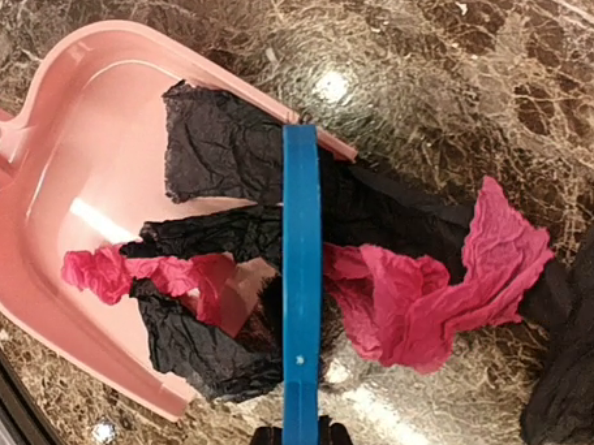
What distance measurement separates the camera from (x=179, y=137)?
15.9cm

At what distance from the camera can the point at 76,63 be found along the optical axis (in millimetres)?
156

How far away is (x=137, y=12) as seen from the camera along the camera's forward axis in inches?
8.37

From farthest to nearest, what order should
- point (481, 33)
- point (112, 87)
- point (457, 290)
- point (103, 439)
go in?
point (103, 439) → point (112, 87) → point (481, 33) → point (457, 290)

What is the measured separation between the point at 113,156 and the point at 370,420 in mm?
152

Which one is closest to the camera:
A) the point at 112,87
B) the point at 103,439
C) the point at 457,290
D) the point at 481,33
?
the point at 457,290

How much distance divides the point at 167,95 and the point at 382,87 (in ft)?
0.270

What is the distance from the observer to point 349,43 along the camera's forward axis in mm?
167

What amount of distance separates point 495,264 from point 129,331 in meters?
0.158

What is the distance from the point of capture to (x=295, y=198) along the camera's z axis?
0.094 m

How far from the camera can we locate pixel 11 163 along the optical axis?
162 millimetres

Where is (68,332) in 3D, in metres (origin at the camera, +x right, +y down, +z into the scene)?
(-0.107, 0.052, 0.186)

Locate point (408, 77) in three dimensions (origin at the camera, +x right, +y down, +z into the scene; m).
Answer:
(0.042, -0.054, 0.158)

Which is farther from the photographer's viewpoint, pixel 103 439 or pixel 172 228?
pixel 103 439

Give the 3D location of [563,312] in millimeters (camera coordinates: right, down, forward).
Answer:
(88, 30, 128)

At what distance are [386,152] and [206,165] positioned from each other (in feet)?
0.216

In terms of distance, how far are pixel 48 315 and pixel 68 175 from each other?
0.067 metres

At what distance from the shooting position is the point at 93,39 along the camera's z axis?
14.9 cm

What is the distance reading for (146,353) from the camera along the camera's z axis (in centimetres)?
19.4

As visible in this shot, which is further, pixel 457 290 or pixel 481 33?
pixel 481 33

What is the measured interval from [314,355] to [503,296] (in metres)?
0.069

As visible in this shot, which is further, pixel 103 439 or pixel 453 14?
pixel 103 439

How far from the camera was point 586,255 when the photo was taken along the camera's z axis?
13.1cm
